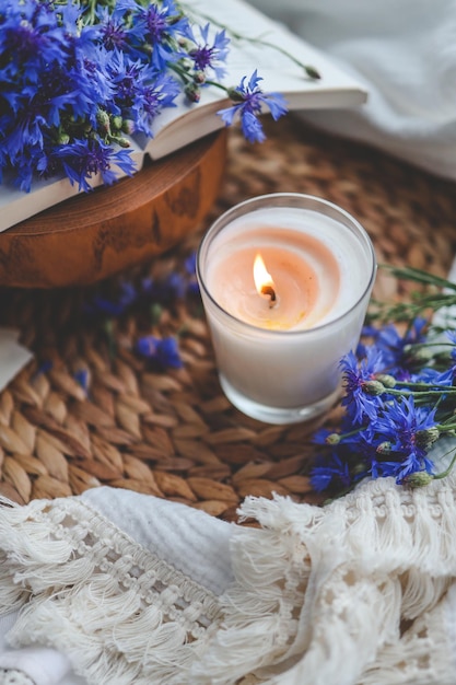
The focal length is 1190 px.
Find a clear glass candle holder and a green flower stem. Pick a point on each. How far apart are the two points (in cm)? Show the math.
Clear glass candle holder: at (289, 313), depth ≈ 55.0 cm
Green flower stem: at (265, 43), depth ≈ 59.7 cm
Gap across the image ≈ 13.6 cm
Depth gap = 59.7 − 55.0 = 4.7 cm
Total distance = √(gap across the image² + depth gap²) = √(13.6² + 4.7²) = 14.4 cm
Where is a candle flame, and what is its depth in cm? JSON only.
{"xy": [264, 280], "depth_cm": 54.9}
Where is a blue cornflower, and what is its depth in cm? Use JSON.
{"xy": [406, 433], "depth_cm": 51.8}
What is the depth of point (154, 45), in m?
0.546
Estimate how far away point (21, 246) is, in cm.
55.6
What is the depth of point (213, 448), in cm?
60.3
